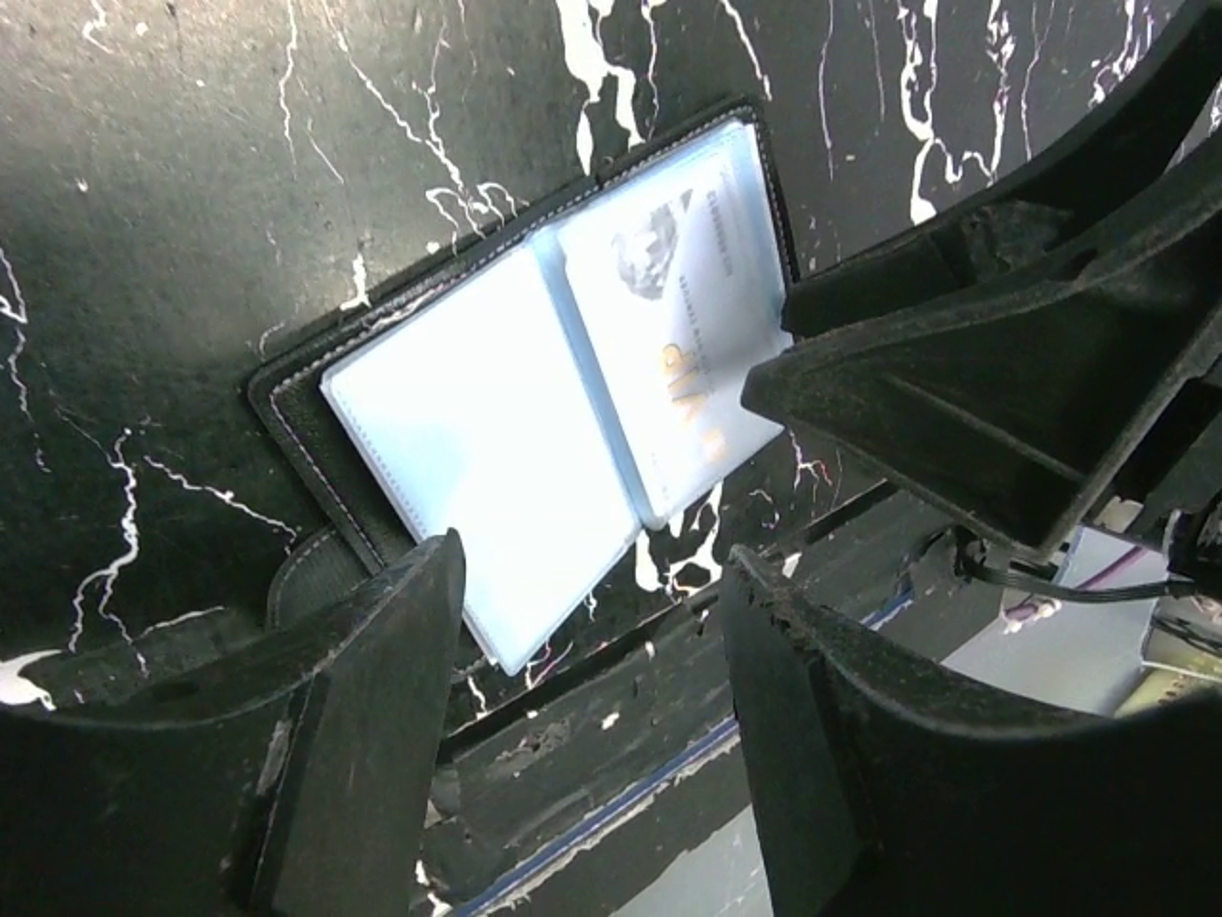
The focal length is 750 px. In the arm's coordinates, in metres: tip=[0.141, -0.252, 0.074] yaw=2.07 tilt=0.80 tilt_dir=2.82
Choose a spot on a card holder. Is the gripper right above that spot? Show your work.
Card holder: at (291, 405)
Spot straight below the gripper: (470, 482)
Gap right in the image ≈ -0.037 m
Gap up in the image ≈ 0.024 m
Image right, in the arm's axes = (cos(yaw), sin(yaw)) = (cos(2.07), sin(2.07)) = (-0.479, 0.878)
Image up, in the arm's axes = (-sin(yaw), cos(yaw)) = (-0.878, -0.479)
Move = gap right · image right + gap up · image up = -0.037 · (-0.479, 0.878) + 0.024 · (-0.878, -0.479) = (-0.003, -0.044) m
Target = tip + move = (0.141, -0.252) + (-0.003, -0.044) = (0.138, -0.296) m
Distance to move = √((-0.003)² + (-0.044)²) = 0.044 m
Lined up (within 0.02 m)? 0.044 ≥ 0.02, so no
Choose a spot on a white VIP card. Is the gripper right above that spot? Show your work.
White VIP card: at (673, 258)
Spot straight below the gripper: (470, 482)
Gap right in the image ≈ 0.061 m
Gap up in the image ≈ 0.051 m
Image right, in the arm's axes = (cos(yaw), sin(yaw)) = (cos(2.07), sin(2.07)) = (-0.479, 0.878)
Image up, in the arm's axes = (-sin(yaw), cos(yaw)) = (-0.878, -0.479)
Move = gap right · image right + gap up · image up = 0.061 · (-0.479, 0.878) + 0.051 · (-0.878, -0.479) = (-0.074, 0.029) m
Target = tip + move = (0.141, -0.252) + (-0.074, 0.029) = (0.067, -0.223) m
Distance to move = √((-0.074)² + 0.029²) = 0.079 m
Lined up (within 0.02 m)? 0.079 ≥ 0.02, so no
